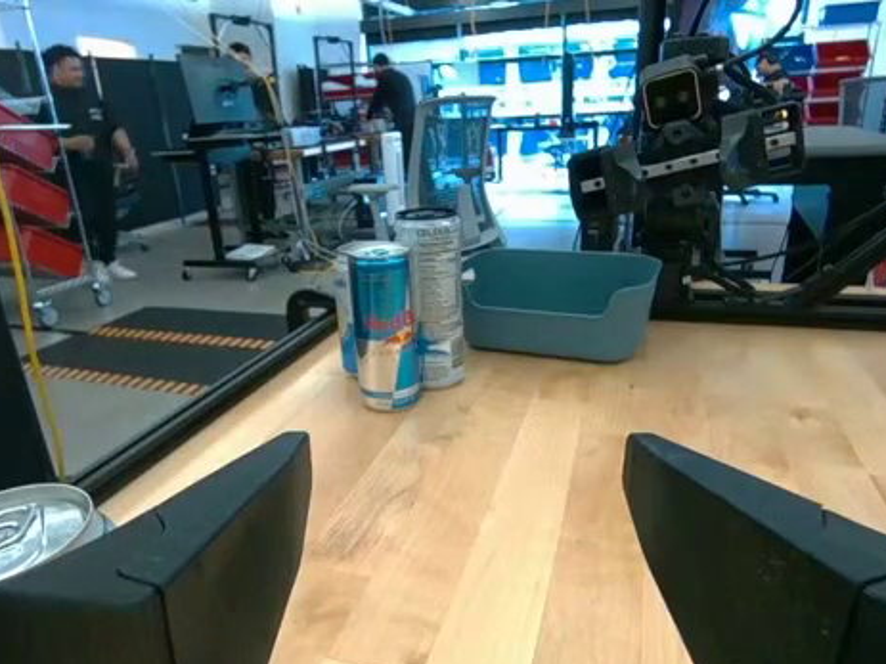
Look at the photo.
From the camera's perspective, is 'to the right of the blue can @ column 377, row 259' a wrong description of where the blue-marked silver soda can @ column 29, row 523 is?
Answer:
yes
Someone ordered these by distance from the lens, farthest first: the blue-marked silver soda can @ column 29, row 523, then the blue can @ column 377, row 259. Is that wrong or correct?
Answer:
wrong
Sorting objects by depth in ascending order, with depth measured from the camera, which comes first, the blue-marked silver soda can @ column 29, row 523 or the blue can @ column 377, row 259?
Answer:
the blue-marked silver soda can
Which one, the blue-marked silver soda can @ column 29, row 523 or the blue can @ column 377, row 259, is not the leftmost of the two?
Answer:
the blue can
